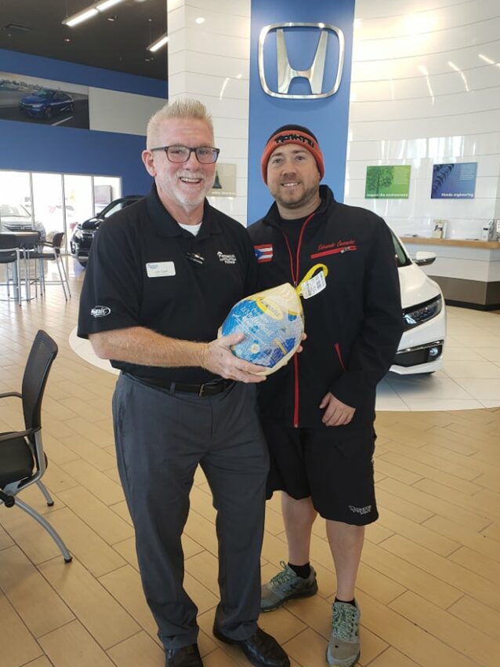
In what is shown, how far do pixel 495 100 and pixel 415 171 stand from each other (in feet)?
4.53

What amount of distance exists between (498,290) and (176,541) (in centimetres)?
757

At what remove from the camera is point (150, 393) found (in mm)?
1480

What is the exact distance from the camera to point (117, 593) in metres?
2.00

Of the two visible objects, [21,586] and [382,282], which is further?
[21,586]

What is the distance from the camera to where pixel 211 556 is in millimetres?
2234

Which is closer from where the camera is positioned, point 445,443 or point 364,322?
point 364,322

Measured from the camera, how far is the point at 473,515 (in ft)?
8.40

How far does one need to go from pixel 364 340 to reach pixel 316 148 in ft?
1.96

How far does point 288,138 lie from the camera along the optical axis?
5.45 feet

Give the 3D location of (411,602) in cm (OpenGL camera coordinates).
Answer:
(59, -98, -198)

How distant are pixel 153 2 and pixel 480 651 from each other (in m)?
11.9

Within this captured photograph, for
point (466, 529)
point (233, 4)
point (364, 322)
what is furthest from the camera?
point (233, 4)

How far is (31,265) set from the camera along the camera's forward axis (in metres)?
13.4

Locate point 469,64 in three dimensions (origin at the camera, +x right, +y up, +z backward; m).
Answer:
(3.04, 3.72, -7.66)

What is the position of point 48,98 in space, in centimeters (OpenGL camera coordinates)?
(-538, 628, -1470)

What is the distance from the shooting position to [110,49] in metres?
13.7

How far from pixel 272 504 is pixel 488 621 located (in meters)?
1.11

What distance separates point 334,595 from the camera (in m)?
2.01

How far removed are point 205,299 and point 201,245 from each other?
0.16m

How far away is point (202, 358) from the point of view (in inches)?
52.5

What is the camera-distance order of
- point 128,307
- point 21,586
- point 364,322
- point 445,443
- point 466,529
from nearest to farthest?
point 128,307 < point 364,322 < point 21,586 < point 466,529 < point 445,443

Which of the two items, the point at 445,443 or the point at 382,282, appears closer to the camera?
the point at 382,282
